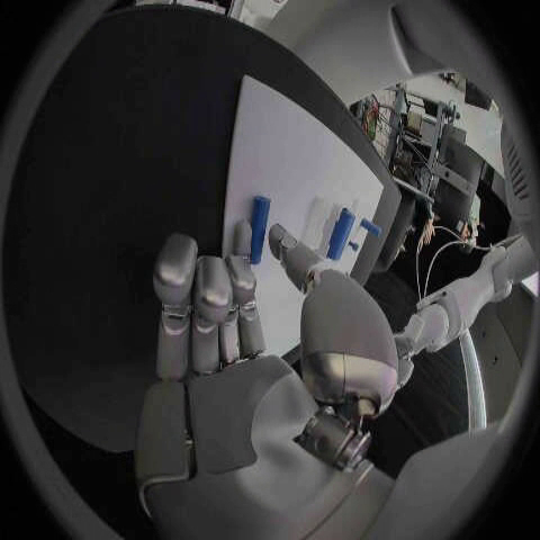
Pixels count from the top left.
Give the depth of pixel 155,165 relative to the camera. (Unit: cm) around 7.5 centimetres
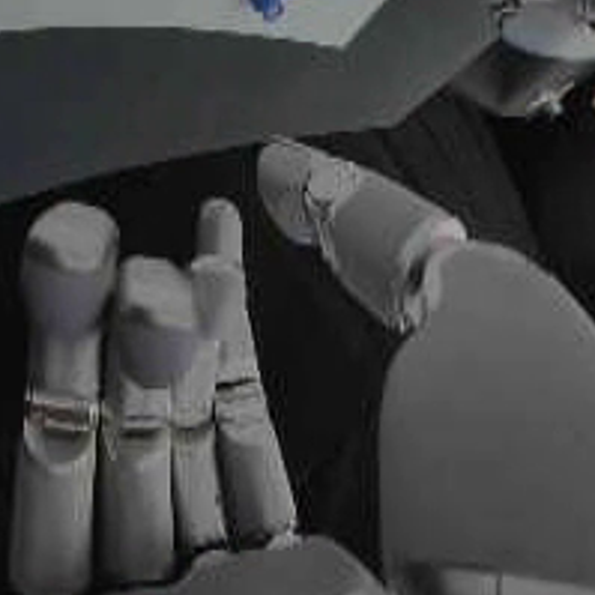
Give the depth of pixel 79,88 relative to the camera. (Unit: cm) around 24.4 centimetres
